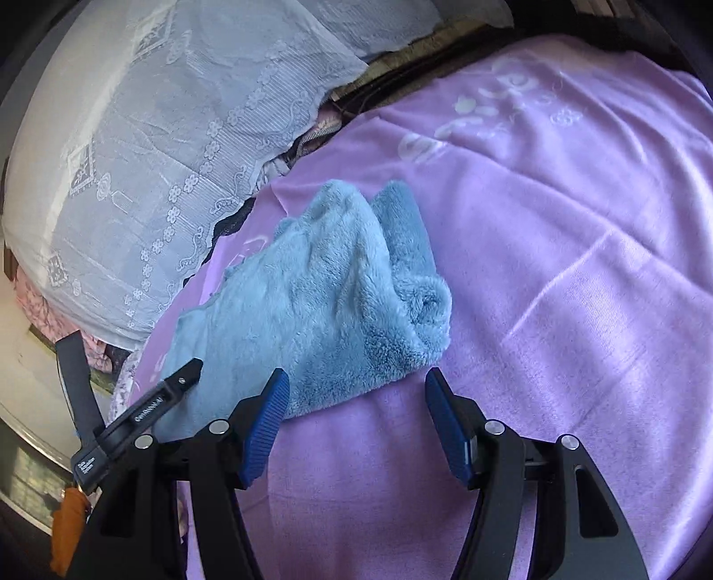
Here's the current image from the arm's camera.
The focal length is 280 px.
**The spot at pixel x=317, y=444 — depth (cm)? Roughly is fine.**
Roughly 13 centimetres from the viewpoint.

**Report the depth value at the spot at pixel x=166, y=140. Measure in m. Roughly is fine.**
Approximately 0.48 metres.

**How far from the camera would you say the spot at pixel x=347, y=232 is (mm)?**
That's 168 millimetres.

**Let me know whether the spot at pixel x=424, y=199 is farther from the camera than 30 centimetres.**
Nope

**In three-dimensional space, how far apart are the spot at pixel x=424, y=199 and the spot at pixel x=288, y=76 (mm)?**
That's roughly 483 millimetres.

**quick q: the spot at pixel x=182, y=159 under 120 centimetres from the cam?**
Yep

